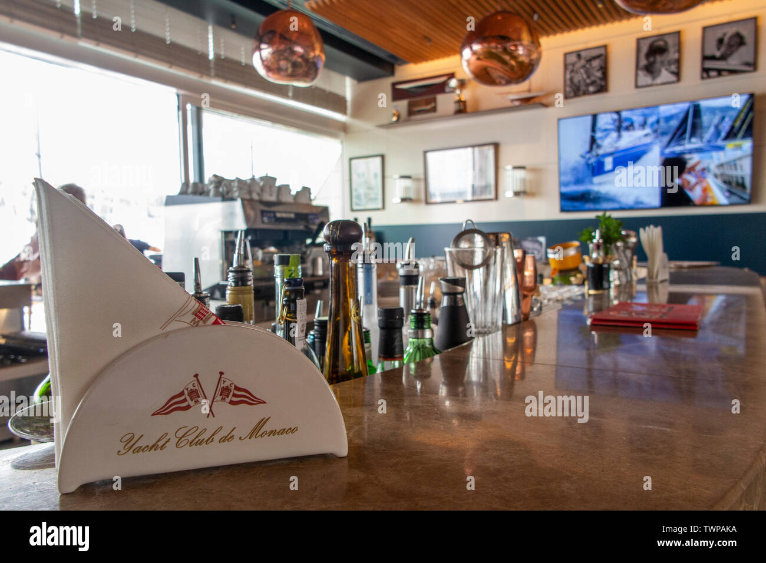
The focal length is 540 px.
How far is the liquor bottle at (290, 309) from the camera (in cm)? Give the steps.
Edge pixels: (300, 277), (300, 350)
True size ≈ 10.2 cm
Size in pixels = 350 - 277 = 73 px
Distance from the camera = focal length * true size / size in pixels = 540 * 10.2 / 73 = 75.5 cm
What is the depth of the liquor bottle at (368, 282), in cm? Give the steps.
Edge pixels: (365, 223), (368, 329)
True size ≈ 25.5 cm
Size in pixels = sqrt((368 - 365)^2 + (329 - 223)^2) = 106 px
Distance from the camera = focal length * true size / size in pixels = 540 * 25.5 / 106 = 129.9 cm
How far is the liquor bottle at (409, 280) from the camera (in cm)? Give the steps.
Edge pixels: (411, 237), (407, 324)
True size ≈ 21.3 cm
Size in pixels = sqrt((411 - 407)^2 + (324 - 237)^2) = 87 px
Distance from the camera = focal length * true size / size in pixels = 540 * 21.3 / 87 = 132.2 cm
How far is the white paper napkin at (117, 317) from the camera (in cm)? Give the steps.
Edge pixels: (56, 190), (58, 460)
True size ≈ 21.9 cm
Size in pixels = sqrt((58 - 56)^2 + (460 - 190)^2) = 270 px
Distance from the camera = focal length * true size / size in pixels = 540 * 21.9 / 270 = 43.8 cm
